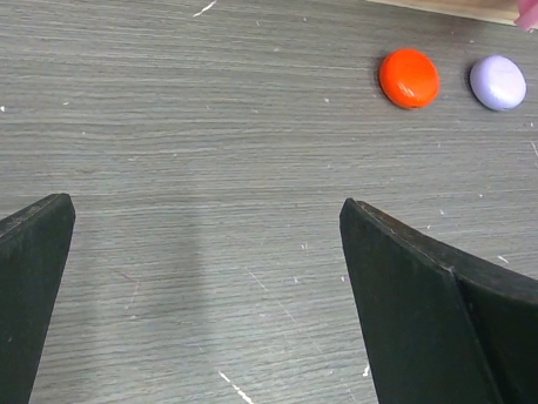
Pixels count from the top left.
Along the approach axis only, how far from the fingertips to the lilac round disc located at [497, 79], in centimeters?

Around 21.0 centimeters forward.

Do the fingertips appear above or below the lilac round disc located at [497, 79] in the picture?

In the picture, the fingertips are below the lilac round disc located at [497, 79].

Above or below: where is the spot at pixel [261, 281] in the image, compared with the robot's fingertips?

The spot at pixel [261, 281] appears below the robot's fingertips in the image.

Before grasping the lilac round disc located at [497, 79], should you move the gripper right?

yes

